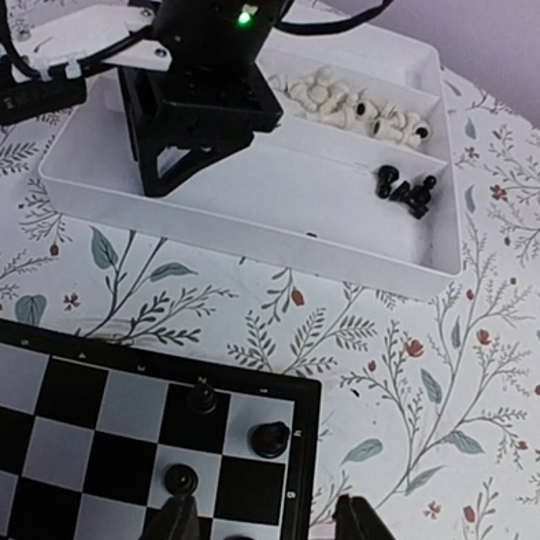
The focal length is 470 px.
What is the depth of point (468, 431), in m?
0.258
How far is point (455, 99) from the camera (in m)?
0.418
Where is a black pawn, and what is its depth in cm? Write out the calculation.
Location: (267, 437)
Edges: (250, 440), (288, 440)
Apparent span = 288 − 250 = 38 px
True span ≈ 1.9 cm
Distance = focal length × true span / apparent span = 470 × 1.9 / 38 = 23.5 cm
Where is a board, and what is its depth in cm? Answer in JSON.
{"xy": [3, 450], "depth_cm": 19.4}
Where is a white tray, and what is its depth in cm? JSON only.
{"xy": [292, 203], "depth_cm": 31.2}
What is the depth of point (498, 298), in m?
0.310
